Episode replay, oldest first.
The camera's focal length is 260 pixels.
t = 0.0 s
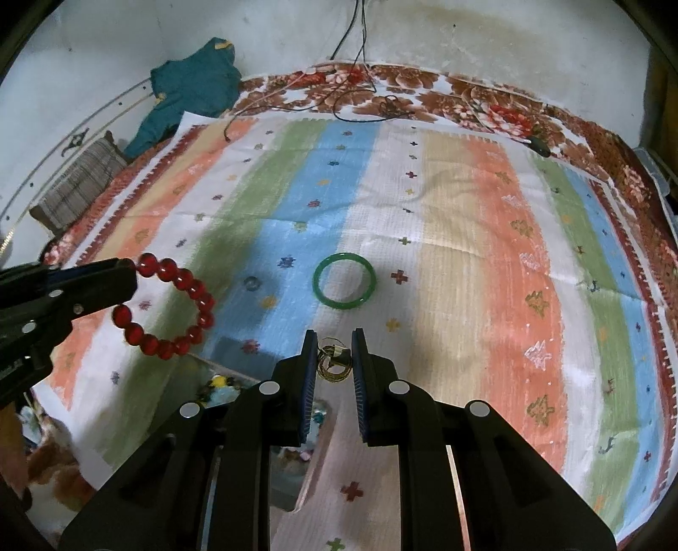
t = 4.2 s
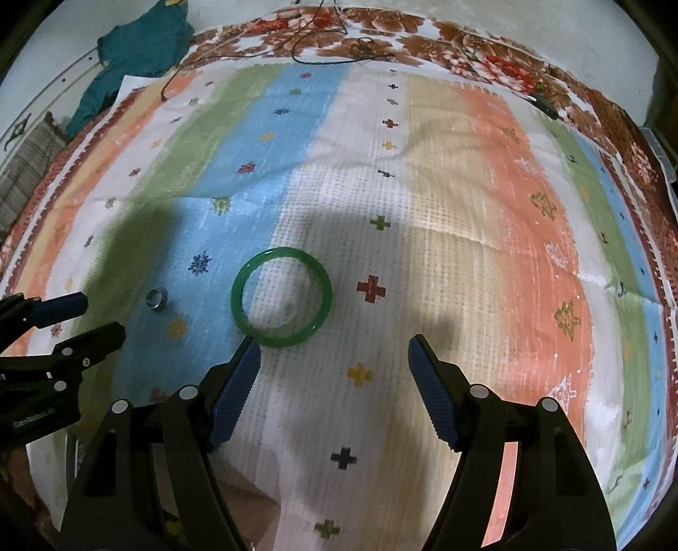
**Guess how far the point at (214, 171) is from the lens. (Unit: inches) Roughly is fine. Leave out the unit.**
10

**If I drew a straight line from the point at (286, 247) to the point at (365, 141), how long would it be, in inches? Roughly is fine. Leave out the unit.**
6

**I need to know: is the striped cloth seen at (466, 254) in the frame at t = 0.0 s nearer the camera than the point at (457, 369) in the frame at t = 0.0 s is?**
no

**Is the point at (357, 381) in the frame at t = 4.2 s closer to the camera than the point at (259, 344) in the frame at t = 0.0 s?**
yes

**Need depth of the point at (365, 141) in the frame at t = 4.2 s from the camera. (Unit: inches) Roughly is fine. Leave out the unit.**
10

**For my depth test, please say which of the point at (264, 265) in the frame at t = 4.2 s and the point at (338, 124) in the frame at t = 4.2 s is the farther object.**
point at (338, 124) in the frame at t = 4.2 s

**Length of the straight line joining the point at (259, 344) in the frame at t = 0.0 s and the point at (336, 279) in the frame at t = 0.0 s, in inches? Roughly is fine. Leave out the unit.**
5

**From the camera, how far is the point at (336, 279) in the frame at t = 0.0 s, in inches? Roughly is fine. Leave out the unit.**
12

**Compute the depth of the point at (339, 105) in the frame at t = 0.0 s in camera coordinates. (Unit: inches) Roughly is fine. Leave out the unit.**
24

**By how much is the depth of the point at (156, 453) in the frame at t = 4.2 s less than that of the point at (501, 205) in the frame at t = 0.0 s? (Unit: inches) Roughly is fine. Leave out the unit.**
9

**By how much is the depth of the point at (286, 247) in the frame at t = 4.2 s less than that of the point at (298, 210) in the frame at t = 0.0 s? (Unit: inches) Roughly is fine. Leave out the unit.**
7

